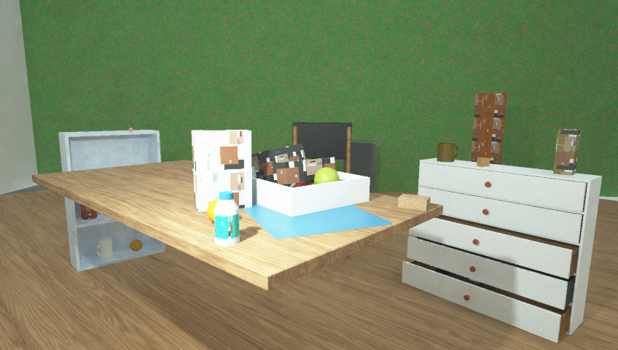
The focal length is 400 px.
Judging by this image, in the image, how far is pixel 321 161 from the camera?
1272 mm

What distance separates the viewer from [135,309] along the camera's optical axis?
6.200ft

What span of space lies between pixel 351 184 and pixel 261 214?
0.287m

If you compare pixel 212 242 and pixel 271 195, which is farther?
pixel 271 195

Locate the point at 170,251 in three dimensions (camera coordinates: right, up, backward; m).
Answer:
(-0.917, -0.511, -2.642)

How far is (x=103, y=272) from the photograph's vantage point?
7.574 ft

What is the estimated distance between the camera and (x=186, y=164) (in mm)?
1996

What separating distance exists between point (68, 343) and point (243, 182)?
1.138 meters

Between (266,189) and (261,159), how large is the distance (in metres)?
0.139

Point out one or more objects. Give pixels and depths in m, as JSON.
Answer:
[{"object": "bottle", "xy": [227, 220], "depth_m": 0.822}, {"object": "box", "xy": [414, 202], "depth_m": 1.140}]

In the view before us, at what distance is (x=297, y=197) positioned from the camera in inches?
41.73

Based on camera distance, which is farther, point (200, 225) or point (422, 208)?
point (422, 208)

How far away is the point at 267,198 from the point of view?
3.737 ft

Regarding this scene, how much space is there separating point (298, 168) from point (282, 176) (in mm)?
56

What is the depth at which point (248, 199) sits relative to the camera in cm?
114.2

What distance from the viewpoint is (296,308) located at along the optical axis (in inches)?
75.49

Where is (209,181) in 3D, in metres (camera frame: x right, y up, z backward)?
(-0.273, -0.017, -1.092)

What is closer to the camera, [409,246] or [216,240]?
[216,240]
